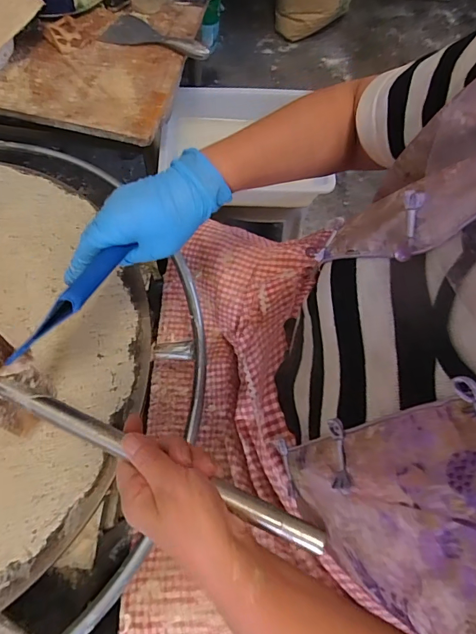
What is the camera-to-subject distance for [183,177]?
0.331m

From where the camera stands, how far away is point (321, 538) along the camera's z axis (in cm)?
32.6

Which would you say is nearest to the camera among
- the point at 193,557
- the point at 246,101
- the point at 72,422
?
the point at 193,557

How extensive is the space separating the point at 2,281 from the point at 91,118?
324 millimetres

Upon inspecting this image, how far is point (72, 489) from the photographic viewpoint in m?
0.466

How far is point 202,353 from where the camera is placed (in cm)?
57.0

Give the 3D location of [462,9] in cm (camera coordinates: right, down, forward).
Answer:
(97.3, -133.5, 162.2)

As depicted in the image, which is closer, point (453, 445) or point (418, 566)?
point (453, 445)

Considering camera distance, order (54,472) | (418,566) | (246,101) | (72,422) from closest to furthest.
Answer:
(418,566) < (72,422) < (54,472) < (246,101)

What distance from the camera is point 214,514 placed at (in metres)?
0.311

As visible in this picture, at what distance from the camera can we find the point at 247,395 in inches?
21.80

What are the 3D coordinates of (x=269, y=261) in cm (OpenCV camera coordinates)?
(4.5, -8.8, 61.0)

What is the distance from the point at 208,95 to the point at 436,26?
140.0 cm

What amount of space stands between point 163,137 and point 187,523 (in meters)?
0.747

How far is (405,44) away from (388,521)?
6.100 ft

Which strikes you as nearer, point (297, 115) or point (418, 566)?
point (418, 566)

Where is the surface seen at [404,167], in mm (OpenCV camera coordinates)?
(135, -125, 326)

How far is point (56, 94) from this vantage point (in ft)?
2.112

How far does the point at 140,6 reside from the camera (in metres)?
0.705

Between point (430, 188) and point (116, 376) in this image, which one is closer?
point (430, 188)

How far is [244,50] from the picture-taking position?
1491 mm

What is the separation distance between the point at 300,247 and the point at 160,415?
13.21 inches

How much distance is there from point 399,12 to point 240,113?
50.08 inches
